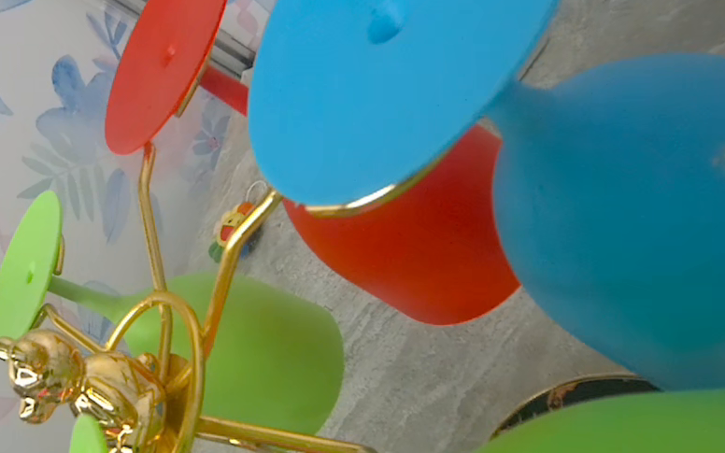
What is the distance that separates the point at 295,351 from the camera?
31.6cm

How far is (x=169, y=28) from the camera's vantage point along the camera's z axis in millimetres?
217

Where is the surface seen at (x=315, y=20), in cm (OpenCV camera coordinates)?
(-1.2, -4.3, 14.9)

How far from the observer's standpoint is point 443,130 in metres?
0.11

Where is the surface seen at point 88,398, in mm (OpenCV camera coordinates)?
(-75, 45, 160)

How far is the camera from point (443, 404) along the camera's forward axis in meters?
0.46

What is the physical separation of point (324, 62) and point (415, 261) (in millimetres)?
142

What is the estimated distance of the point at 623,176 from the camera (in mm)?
173

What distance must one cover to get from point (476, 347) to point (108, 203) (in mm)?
462

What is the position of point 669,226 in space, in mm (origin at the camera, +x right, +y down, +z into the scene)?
(62, 1, 173)

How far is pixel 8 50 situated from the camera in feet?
2.08

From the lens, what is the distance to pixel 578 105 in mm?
179

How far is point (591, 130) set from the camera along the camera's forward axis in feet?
0.57

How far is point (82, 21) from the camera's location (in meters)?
0.70
